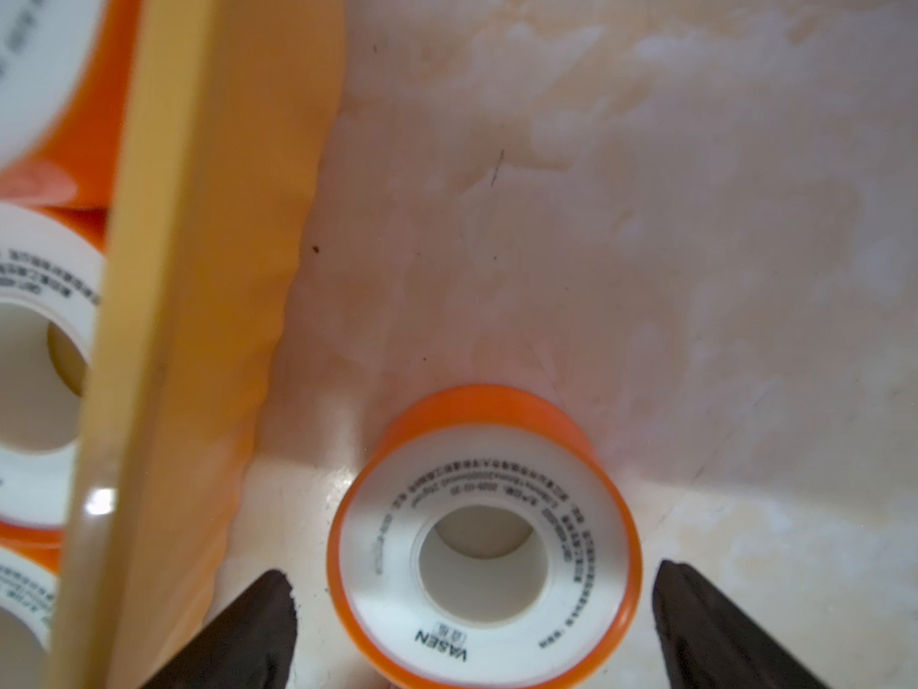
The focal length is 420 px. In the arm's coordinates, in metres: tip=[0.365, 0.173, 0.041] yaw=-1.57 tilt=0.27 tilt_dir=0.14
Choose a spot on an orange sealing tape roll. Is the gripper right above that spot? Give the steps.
Orange sealing tape roll: pixel (7, 62)
Spot straight below the gripper: (483, 524)
Gap right in the image ≈ -0.060 m
Gap up in the image ≈ 0.091 m
Image right, in the arm's axes = (cos(yaw), sin(yaw)) = (cos(-1.57), sin(-1.57)) = (0.001, -1.000)
Image up, in the arm's axes = (-sin(yaw), cos(yaw)) = (1.000, 0.001)
Move = gap right · image right + gap up · image up = -0.060 · (0.001, -1.000) + 0.091 · (1.000, 0.001) = (0.091, 0.060) m
Goal = tip + move = (0.365, 0.173) + (0.091, 0.060) = (0.456, 0.233) m
Length of the move = √(0.091² + 0.060²) = 0.109 m
Lined up (within 0.02 m)? 0.109 ≥ 0.02, so no
